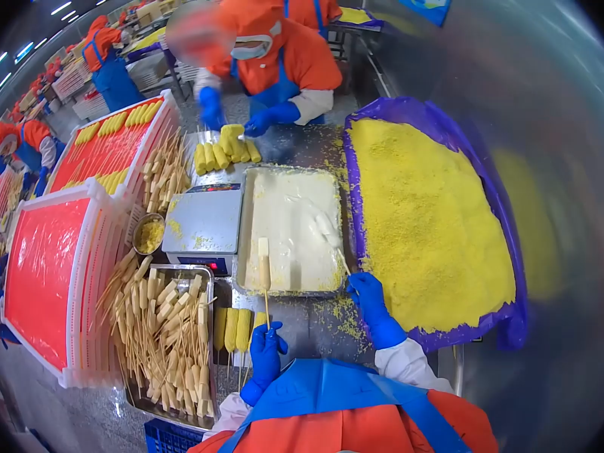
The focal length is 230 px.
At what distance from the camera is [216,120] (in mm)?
656

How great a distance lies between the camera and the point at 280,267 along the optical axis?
0.61 metres

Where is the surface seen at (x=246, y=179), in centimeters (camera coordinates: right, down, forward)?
(-16.6, -13.9, 67.2)

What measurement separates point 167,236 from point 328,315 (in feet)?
1.66

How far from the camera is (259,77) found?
66.6cm

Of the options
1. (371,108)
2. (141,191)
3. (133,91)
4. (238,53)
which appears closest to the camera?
(238,53)

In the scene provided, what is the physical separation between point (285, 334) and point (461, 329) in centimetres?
53.3

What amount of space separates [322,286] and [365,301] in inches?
5.57

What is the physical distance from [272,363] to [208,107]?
773 millimetres

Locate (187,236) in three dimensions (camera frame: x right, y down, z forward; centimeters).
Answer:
(-31.1, 2.6, 58.1)

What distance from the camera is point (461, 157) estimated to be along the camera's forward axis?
0.83 metres

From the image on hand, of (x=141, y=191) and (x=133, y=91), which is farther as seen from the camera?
(x=133, y=91)

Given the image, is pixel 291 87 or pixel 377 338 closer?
pixel 377 338

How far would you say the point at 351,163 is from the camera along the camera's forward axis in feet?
2.53

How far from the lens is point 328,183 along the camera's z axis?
2.329 ft

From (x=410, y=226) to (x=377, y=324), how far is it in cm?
33.5

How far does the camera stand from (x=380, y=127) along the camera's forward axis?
793mm

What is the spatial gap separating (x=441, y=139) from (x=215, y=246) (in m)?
1.04

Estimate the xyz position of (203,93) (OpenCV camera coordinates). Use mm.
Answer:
(-353, -479, 683)

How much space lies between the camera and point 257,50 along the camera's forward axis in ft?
1.63

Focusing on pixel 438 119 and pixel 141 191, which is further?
pixel 438 119

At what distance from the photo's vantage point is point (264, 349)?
41.3cm

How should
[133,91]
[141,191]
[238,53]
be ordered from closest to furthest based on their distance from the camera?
1. [238,53]
2. [141,191]
3. [133,91]
